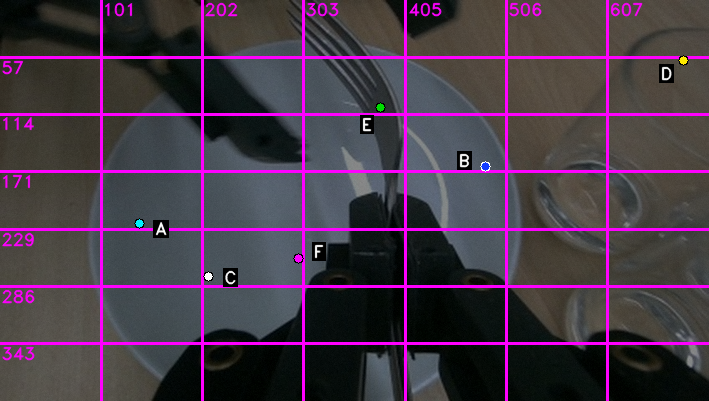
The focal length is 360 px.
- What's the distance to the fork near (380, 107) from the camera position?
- 0.113 metres
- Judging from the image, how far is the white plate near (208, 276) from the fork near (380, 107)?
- 0.116 metres
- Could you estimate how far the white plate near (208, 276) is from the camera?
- 0.171 metres
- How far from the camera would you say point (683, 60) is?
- 0.154 metres
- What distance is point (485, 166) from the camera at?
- 0.189 metres
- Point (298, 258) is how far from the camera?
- 0.179 metres
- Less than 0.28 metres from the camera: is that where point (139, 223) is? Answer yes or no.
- Yes
